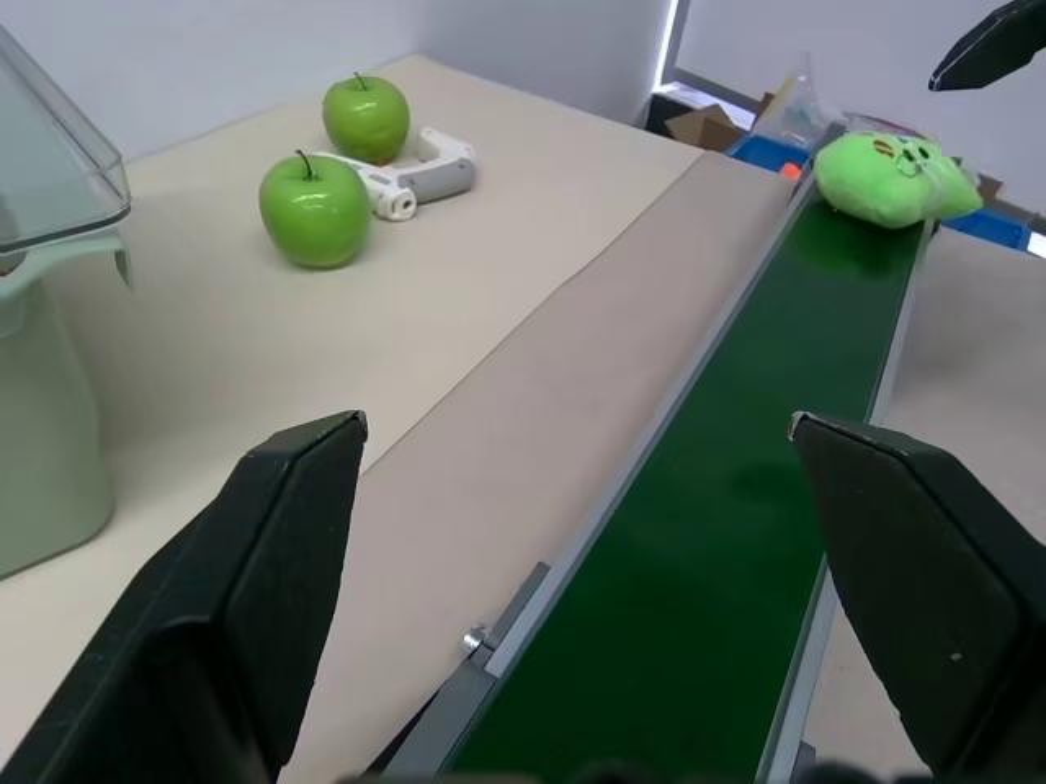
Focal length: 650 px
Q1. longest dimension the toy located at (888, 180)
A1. around 11.1 cm

